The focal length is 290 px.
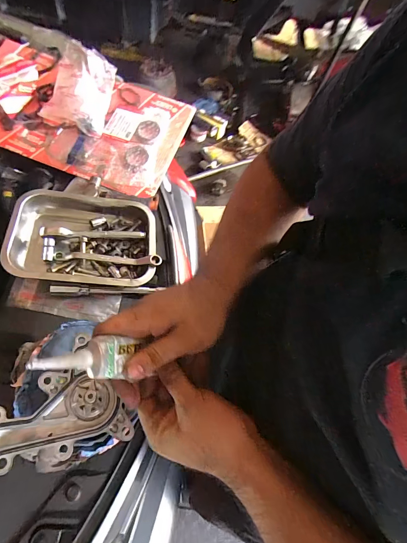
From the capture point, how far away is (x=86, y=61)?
61.9 cm

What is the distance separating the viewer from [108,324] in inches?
9.71

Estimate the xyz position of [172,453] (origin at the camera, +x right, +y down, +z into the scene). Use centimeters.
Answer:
(-2.8, 15.6, 25.9)

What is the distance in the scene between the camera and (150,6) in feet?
6.748

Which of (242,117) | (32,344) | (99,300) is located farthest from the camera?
(242,117)

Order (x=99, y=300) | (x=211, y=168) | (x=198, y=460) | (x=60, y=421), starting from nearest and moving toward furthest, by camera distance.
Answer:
(x=198, y=460), (x=60, y=421), (x=99, y=300), (x=211, y=168)

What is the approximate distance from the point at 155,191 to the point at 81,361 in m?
0.480

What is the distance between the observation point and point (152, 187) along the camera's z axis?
2.071 ft

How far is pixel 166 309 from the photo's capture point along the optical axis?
26.3 centimetres

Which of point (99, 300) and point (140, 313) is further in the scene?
point (99, 300)

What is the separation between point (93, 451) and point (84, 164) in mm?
552

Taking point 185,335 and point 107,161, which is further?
point 107,161

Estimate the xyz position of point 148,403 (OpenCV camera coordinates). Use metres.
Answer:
(-0.054, 0.125, 0.279)

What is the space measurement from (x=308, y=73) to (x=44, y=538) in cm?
263.8

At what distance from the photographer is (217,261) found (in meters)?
0.318

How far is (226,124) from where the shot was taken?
2.212 metres

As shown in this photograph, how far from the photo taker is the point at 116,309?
500 mm

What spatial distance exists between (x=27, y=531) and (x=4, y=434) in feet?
0.391

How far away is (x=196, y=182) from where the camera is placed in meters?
1.958

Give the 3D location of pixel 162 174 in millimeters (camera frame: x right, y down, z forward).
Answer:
(-96, -218, 645)

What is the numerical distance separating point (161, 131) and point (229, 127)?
1786 mm

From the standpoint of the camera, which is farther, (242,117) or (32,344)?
(242,117)

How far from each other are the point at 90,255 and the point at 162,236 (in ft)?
0.500
